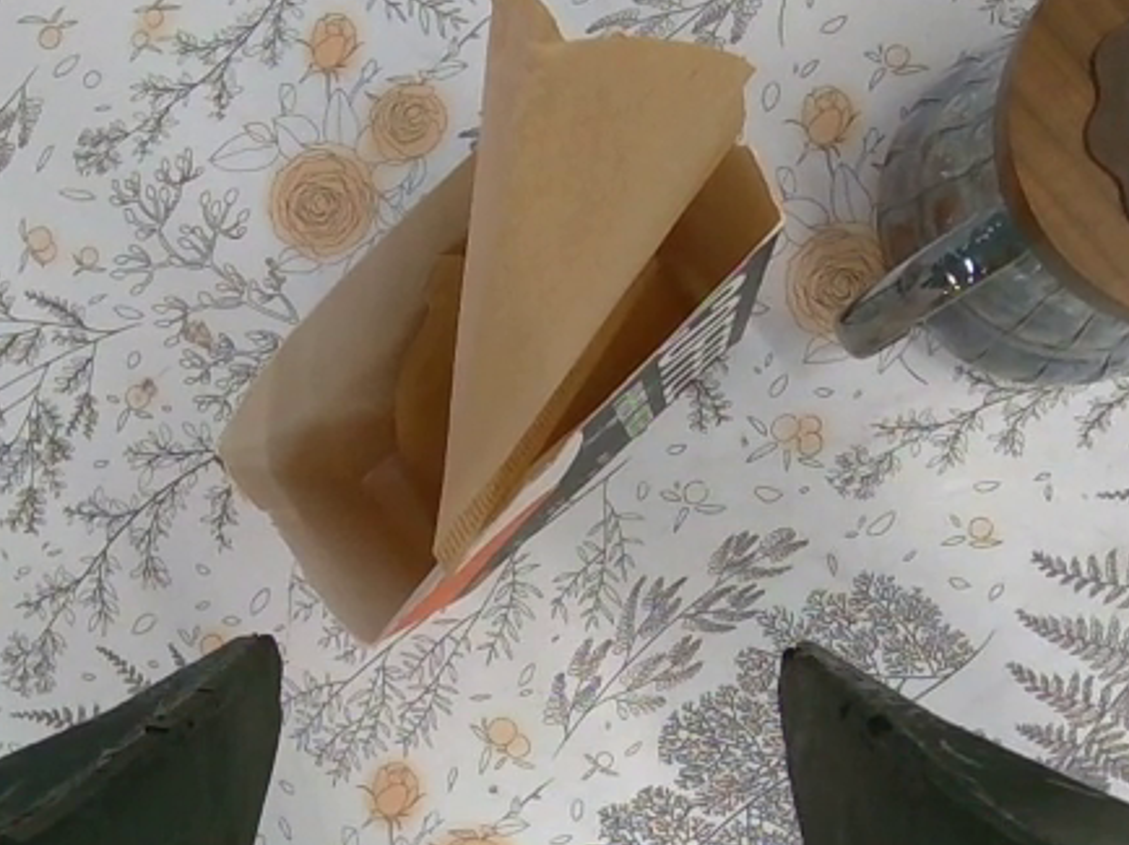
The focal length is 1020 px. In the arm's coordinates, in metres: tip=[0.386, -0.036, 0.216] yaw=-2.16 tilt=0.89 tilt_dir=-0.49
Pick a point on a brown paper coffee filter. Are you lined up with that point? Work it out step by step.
Brown paper coffee filter: at (604, 133)
Spot straight below the gripper: (599, 599)
Offset right in the picture ~ 0.011 m
Offset up in the picture ~ 0.079 m
Picture right, in the arm's axes = (cos(yaw), sin(yaw)) = (cos(-2.16), sin(-2.16)) = (-0.556, -0.831)
Picture up, in the arm's axes = (-sin(yaw), cos(yaw)) = (0.831, -0.556)
Move = offset right * picture right + offset up * picture up = 0.011 * (-0.556, -0.831) + 0.079 * (0.831, -0.556) = (0.060, -0.053) m
Goal = tip + move = (0.386, -0.036) + (0.060, -0.053) = (0.446, -0.089) m
Length of the move = sqrt(0.060**2 + (-0.053)**2) = 0.080 m
Lined up (within 0.02 m)? 0.080 >= 0.02, so no
